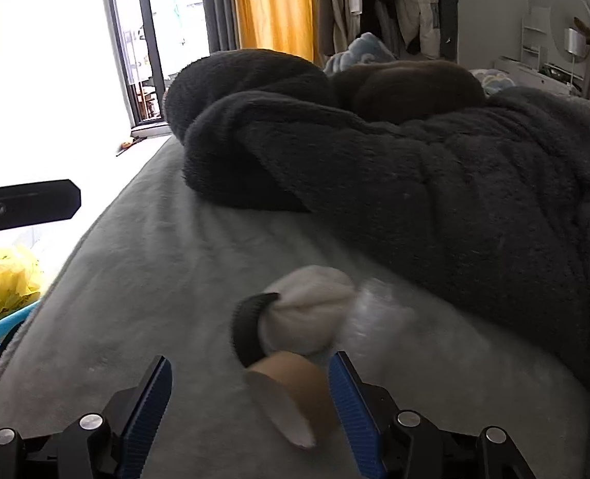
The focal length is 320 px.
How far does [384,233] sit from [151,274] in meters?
0.200

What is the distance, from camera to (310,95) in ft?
1.211

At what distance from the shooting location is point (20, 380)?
14.9cm

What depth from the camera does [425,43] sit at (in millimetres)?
1535

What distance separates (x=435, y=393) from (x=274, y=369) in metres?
0.111

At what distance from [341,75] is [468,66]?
199.2 cm

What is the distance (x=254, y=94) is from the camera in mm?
287

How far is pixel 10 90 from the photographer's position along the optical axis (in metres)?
0.836

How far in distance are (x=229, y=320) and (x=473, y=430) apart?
186mm

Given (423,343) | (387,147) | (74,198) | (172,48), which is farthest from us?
(172,48)

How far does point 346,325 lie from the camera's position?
0.564ft

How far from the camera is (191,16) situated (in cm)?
174.7

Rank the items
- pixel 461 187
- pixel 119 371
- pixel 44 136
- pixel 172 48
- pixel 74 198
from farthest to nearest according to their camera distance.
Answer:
1. pixel 172 48
2. pixel 44 136
3. pixel 461 187
4. pixel 119 371
5. pixel 74 198

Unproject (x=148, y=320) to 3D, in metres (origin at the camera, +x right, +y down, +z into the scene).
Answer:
(-0.107, 0.059, 0.209)

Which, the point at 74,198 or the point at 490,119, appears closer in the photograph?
the point at 74,198

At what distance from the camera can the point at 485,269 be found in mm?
214

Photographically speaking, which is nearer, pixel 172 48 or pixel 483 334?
pixel 483 334

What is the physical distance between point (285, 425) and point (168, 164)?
1.415 ft

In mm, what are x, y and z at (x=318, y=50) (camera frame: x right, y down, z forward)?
(176, -1143, 1664)

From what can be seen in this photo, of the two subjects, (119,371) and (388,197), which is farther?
(388,197)

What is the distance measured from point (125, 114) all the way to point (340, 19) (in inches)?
63.41

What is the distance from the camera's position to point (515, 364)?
0.187 meters

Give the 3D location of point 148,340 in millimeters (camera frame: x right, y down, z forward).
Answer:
(-101, 69, 194)
